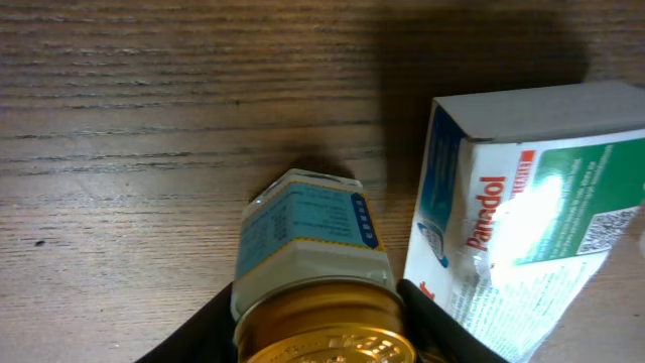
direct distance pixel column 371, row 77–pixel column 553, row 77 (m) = 0.052
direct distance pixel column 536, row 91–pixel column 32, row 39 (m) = 0.122
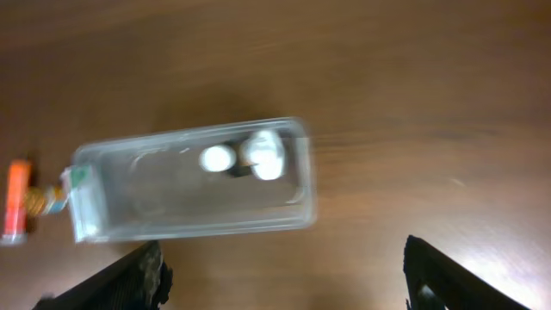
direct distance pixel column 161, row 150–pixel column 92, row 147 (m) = 0.133
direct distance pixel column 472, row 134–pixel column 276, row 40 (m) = 0.314
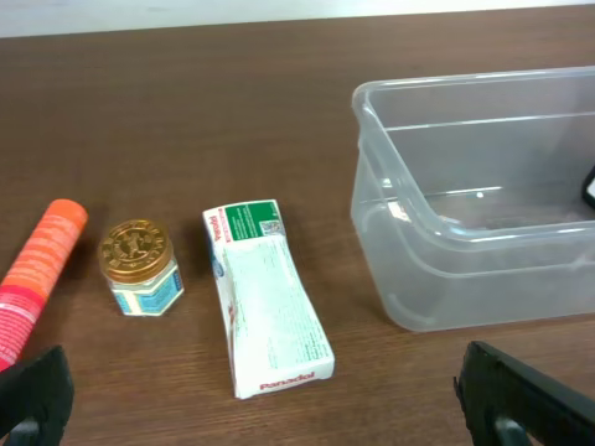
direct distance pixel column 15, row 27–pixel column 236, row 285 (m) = 0.528
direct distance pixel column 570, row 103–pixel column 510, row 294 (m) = 0.153
